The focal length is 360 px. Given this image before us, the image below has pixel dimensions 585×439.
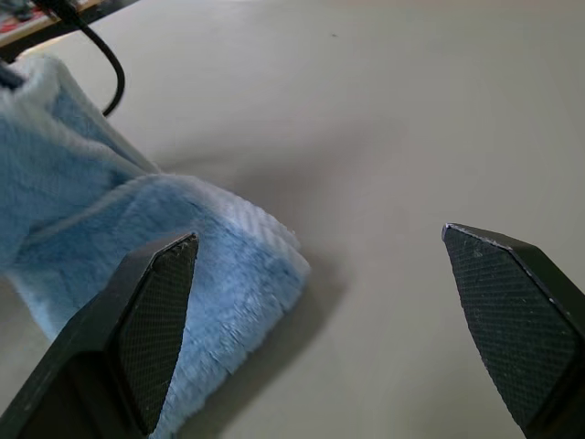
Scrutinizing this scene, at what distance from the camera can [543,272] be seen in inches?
2.69

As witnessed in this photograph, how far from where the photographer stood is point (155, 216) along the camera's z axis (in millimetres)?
174

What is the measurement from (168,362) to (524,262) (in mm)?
76

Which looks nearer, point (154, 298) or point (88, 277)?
point (154, 298)

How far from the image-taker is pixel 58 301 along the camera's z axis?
0.153 m

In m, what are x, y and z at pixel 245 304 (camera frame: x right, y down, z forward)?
(-0.018, 0.035, 0.149)

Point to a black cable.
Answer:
(108, 53)

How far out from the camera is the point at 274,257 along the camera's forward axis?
15.2cm

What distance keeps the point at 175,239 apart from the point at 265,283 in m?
0.067

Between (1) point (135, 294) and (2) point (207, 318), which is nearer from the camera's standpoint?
(1) point (135, 294)

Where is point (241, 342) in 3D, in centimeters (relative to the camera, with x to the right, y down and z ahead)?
(-1.9, 5.0, 14.6)

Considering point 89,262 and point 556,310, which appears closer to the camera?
point 556,310

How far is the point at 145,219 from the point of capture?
0.573ft

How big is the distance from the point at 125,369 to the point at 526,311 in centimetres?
7.4

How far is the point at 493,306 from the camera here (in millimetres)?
79

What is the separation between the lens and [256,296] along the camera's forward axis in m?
0.150

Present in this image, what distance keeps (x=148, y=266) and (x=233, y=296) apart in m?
0.084

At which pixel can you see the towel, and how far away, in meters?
[138, 237], 0.173 meters

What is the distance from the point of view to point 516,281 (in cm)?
7.1
